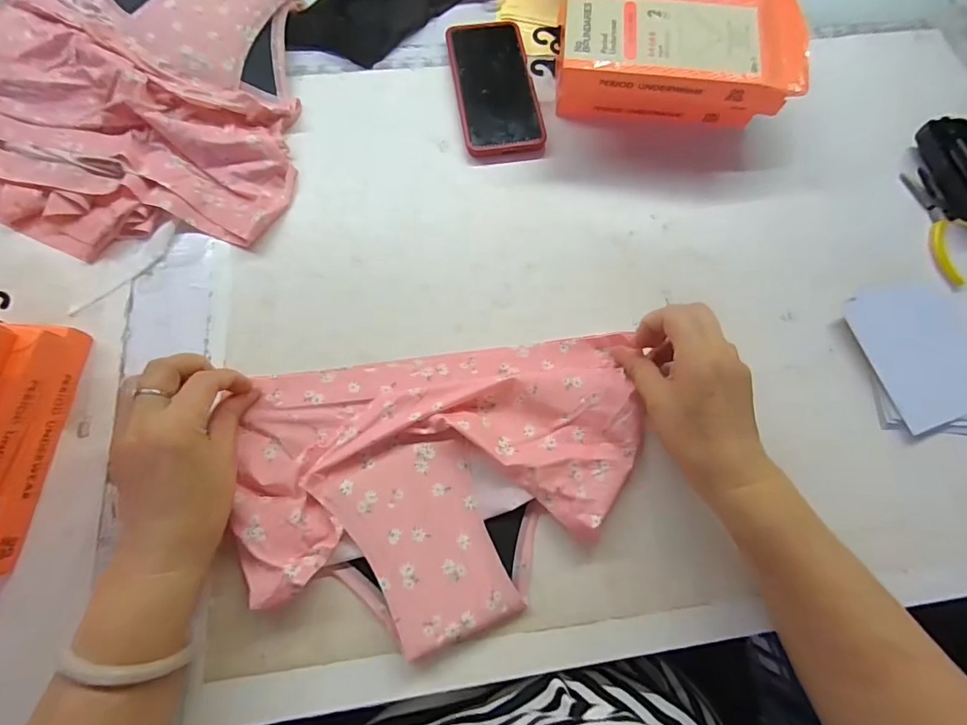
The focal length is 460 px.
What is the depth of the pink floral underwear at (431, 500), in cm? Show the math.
Edges: (236, 471), (631, 471)
True size across the view ≈ 29.1 cm
Size in the image = 631 - 236 = 395 px
Distance = focal length * true size / size in the image = 460 * 29.1 / 395 = 33.9 cm
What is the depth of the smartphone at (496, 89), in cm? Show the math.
Edges: (483, 23), (509, 155)
True size across the view ≈ 13.9 cm
Size in the image = sqrt((509 - 483)^2 + (155 - 23)^2) = 135 px
Distance = focal length * true size / size in the image = 460 * 13.9 / 135 = 47.4 cm
